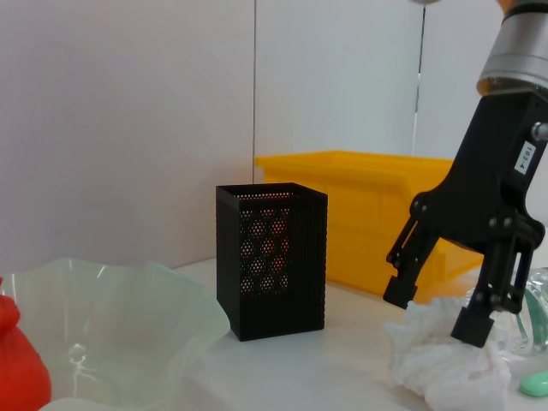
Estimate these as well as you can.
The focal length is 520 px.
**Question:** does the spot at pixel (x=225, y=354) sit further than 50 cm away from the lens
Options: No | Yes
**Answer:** No

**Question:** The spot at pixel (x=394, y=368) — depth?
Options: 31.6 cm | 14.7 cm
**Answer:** 31.6 cm

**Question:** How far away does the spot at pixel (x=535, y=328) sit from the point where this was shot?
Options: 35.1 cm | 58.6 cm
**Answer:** 35.1 cm

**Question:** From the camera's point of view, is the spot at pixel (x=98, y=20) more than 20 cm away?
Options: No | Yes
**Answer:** Yes

